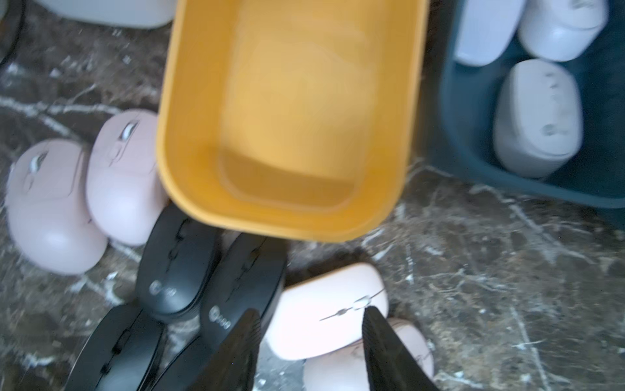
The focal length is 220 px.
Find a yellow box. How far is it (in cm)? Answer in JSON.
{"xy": [291, 86], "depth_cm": 20.7}
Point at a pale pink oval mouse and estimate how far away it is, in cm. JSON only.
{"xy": [57, 237], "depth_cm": 17.6}
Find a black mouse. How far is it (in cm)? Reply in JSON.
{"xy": [118, 360], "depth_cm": 17.9}
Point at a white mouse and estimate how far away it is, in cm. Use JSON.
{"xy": [315, 325], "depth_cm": 17.8}
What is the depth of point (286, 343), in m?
0.184
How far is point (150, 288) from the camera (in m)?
0.176
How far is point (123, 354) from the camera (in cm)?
18.0
